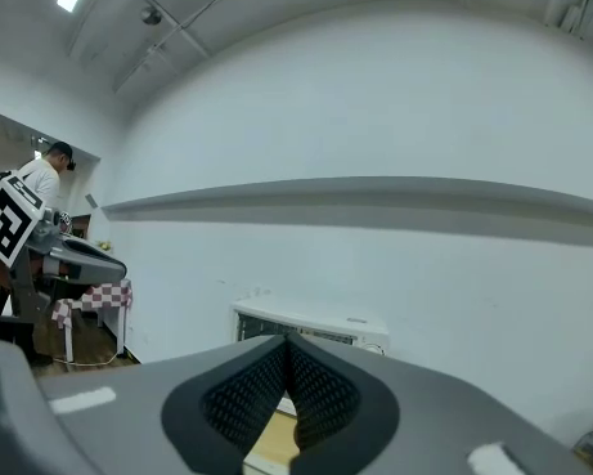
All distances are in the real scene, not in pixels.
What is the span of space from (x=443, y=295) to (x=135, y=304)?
7.334ft

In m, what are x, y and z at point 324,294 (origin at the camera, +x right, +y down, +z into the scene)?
(0.123, 0.243, 0.816)

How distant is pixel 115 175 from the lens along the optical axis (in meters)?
1.832

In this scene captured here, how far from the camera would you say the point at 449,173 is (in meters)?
0.569

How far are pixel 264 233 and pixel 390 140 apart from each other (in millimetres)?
709

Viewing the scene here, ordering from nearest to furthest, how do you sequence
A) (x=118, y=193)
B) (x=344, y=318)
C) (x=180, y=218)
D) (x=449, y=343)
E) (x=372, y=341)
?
(x=372, y=341), (x=344, y=318), (x=449, y=343), (x=180, y=218), (x=118, y=193)

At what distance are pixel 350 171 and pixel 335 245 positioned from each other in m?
0.313

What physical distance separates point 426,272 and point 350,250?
12.52 inches

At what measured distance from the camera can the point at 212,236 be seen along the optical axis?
3.716ft

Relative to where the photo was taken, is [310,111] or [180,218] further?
[180,218]

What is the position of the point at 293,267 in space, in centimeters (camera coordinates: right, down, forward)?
(-1.2, 13.7, 89.5)

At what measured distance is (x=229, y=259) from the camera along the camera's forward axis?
104.9 centimetres

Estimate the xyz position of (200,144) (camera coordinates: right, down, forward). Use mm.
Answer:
(-622, -610, 1119)

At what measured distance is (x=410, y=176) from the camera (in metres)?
0.624

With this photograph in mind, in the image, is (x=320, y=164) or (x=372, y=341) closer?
(x=372, y=341)

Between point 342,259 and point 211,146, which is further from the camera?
point 211,146

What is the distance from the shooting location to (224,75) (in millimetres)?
1215

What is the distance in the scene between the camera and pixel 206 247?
1.139m

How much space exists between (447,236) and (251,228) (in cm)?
91.4

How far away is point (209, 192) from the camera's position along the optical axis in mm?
1066

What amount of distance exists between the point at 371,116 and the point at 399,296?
737 millimetres

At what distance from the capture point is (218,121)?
1.091m

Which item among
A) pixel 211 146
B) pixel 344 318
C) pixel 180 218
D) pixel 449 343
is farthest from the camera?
pixel 180 218
